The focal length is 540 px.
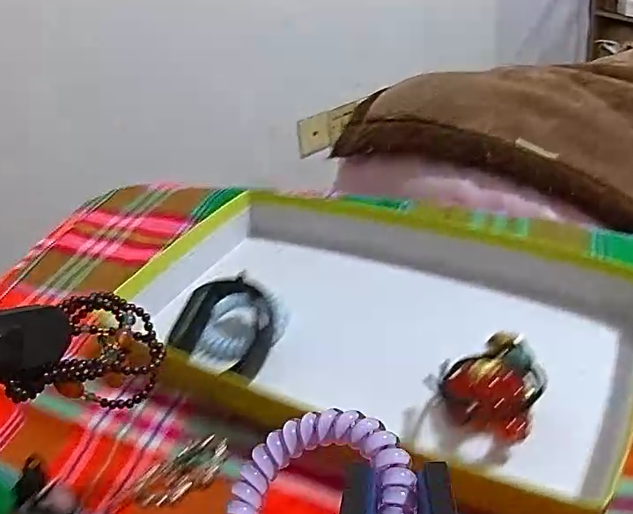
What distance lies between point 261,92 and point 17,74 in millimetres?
522

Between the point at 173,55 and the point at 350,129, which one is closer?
the point at 350,129

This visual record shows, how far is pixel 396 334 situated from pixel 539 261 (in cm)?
9.0

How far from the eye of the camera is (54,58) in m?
0.812

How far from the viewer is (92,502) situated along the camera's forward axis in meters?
0.223

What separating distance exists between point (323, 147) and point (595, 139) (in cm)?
88.7

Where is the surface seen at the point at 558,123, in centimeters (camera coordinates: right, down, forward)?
(22.2, -13.3, 46.7)

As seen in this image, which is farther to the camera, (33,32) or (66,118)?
(66,118)

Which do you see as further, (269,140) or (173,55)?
(269,140)

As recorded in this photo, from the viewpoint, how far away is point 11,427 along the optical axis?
27.0cm

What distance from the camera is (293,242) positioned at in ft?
1.247

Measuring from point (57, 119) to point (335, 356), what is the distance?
80.3 cm

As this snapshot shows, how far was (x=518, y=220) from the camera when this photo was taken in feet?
1.187

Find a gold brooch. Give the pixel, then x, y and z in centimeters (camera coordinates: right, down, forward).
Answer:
[182, 469], at (-6.4, 9.5, 23.0)

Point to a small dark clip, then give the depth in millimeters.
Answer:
(39, 500), 211 millimeters

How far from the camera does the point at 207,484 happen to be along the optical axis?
22.2cm

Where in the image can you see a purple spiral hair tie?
(298, 442)

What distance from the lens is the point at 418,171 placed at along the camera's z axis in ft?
1.577

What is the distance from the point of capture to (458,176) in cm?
45.4

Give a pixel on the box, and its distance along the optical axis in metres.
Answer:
[624, 449], 0.167 metres

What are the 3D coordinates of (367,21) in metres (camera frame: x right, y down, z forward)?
(0.107, -0.581, 1.239)
